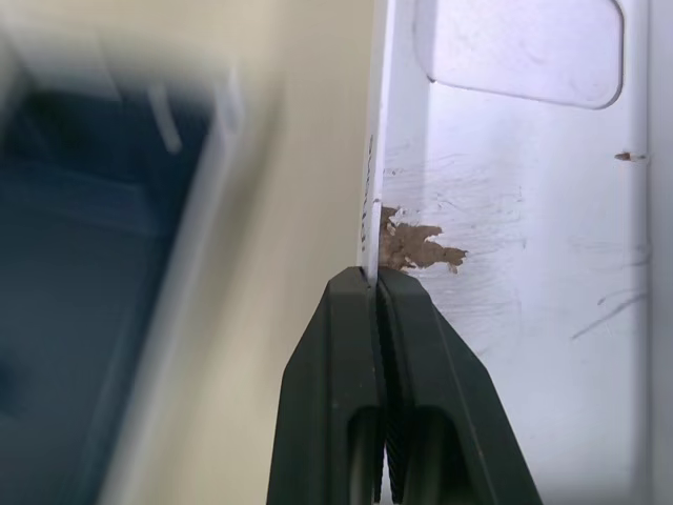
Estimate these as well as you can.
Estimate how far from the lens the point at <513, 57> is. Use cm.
13.7 centimeters

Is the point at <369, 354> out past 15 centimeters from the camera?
nope

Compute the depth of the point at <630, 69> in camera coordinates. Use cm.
14.3 centimeters

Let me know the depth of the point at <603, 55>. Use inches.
5.6 inches

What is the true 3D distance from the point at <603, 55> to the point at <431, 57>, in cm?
6.3 centimeters

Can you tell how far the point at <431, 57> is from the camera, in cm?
13.2 centimeters

